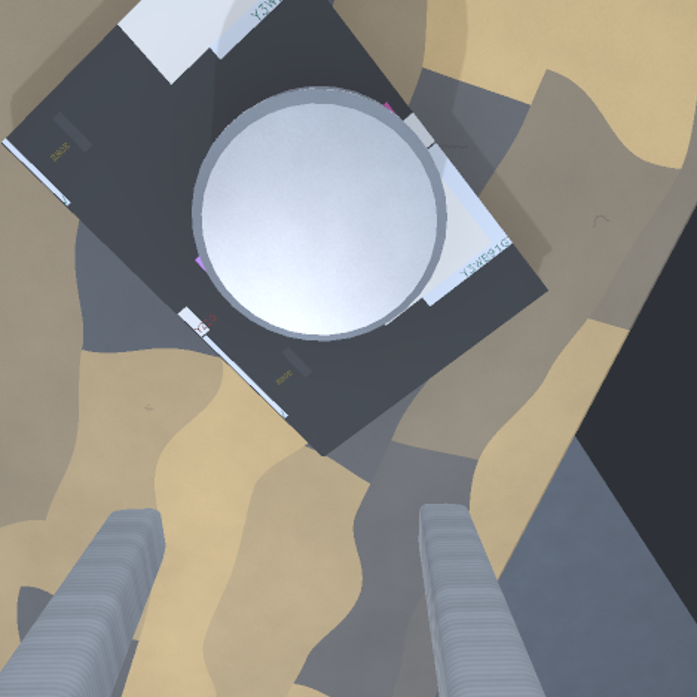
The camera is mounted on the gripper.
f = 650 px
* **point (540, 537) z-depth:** 1480 millimetres.
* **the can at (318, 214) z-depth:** 210 millimetres.
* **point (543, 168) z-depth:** 250 millimetres.
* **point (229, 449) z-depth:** 299 millimetres.
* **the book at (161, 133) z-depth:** 232 millimetres.
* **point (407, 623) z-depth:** 345 millimetres.
